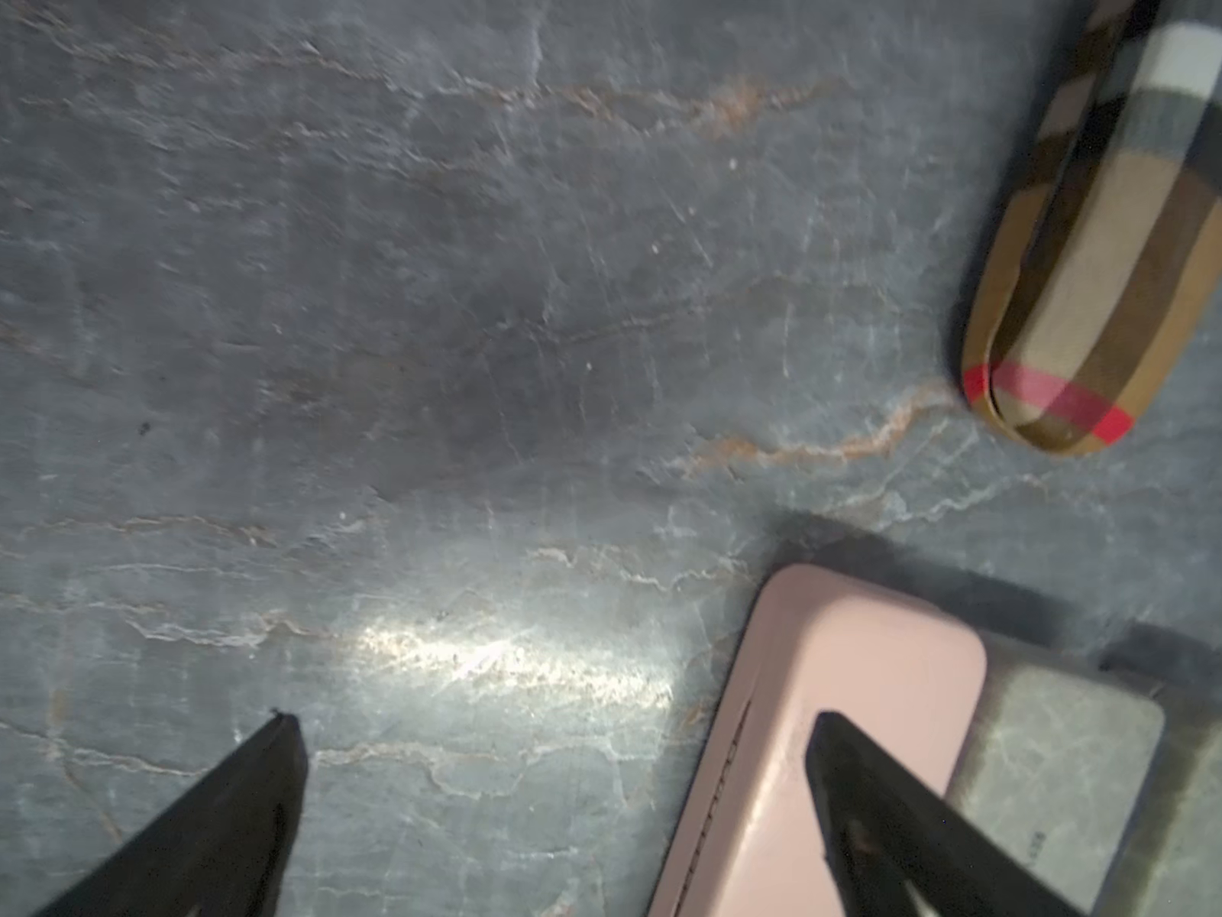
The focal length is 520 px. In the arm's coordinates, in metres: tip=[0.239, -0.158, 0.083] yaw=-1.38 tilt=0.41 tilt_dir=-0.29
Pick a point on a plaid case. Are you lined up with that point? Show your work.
Plaid case: at (1136, 189)
Spot straight below the gripper: (500, 596)
Offset right in the image ≈ 0.174 m
Offset up in the image ≈ 0.112 m
Image right, in the arm's axes = (cos(yaw), sin(yaw)) = (cos(-1.38), sin(-1.38)) = (0.190, -0.982)
Image up, in the arm's axes = (-sin(yaw), cos(yaw)) = (0.982, 0.190)
Move = offset right × image right + offset up × image up = 0.174 × (0.190, -0.982) + 0.112 × (0.982, 0.190) = (0.143, -0.150) m
Goal = tip + move = (0.239, -0.158) + (0.143, -0.150) = (0.382, -0.308) m
Distance to move = √(0.143² + (-0.150)²) = 0.207 m
Lined up (within 0.02 m)? 0.207 ≥ 0.02, so no
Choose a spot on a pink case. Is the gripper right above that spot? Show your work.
Pink case: at (851, 647)
Spot straight below the gripper: (500, 596)
Offset right in the image ≈ 0.099 m
Offset up in the image ≈ -0.010 m
Image right, in the arm's axes = (cos(yaw), sin(yaw)) = (cos(-1.38), sin(-1.38)) = (0.190, -0.982)
Image up, in the arm's axes = (-sin(yaw), cos(yaw)) = (0.982, 0.190)
Move = offset right × image right + offset up × image up = 0.099 × (0.190, -0.982) + (-0.010) × (0.982, 0.190) = (0.009, -0.099) m
Goal = tip + move = (0.239, -0.158) + (0.009, -0.099) = (0.248, -0.257) m
Distance to move = √(0.009² + (-0.099)²) = 0.099 m
Lined up (within 0.02 m)? 0.099 ≥ 0.02, so no
